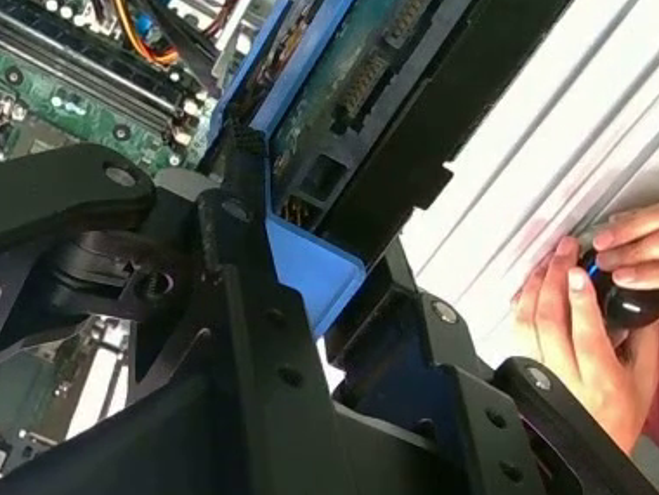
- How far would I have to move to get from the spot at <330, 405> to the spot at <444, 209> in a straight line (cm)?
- distance from the spot at <330, 405> to the spot at <444, 209> is roughly 43cm
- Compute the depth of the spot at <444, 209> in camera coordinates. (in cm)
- The depth of the spot at <444, 209> is 50cm.
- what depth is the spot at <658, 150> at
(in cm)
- The spot at <658, 150> lies at roughly 49cm from the camera.
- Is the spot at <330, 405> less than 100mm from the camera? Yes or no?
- yes
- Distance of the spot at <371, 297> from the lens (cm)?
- The camera sees the spot at <371, 297> at a depth of 13cm.
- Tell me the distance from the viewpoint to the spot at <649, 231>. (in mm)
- The spot at <649, 231> appears at a camera distance of 474mm.
